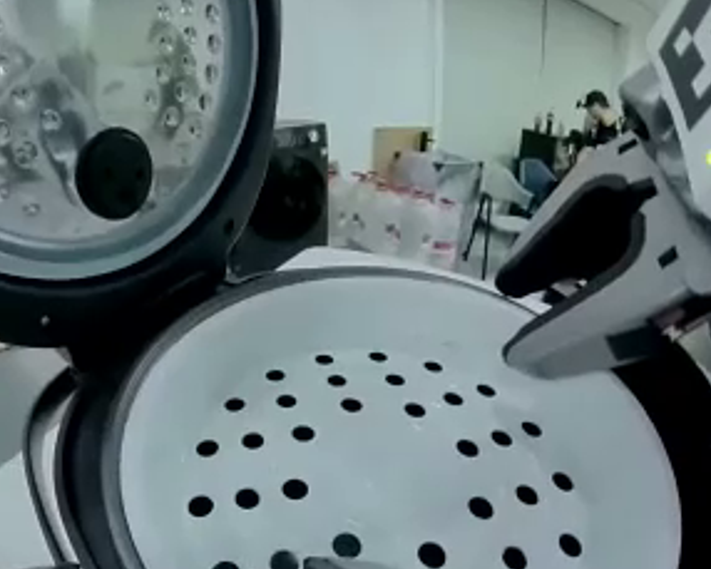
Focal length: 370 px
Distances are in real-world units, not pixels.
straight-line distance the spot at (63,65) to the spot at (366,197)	262cm
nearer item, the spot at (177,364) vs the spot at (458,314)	The spot at (177,364)
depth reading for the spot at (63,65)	12cm
